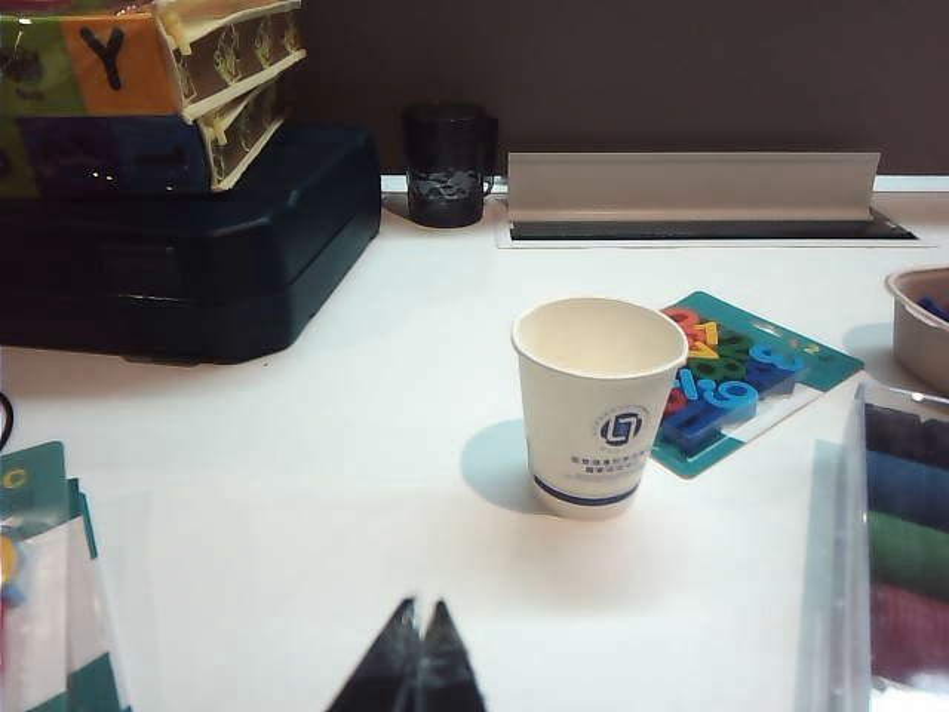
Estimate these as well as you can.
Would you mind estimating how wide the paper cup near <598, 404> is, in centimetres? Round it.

Roughly 6 centimetres

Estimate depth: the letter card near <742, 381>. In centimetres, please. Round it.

Roughly 40 centimetres

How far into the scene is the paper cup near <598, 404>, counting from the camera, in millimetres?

Roughly 270 millimetres

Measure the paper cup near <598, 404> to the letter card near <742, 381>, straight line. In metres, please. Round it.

Roughly 0.16 metres

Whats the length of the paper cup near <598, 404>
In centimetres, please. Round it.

Roughly 10 centimetres

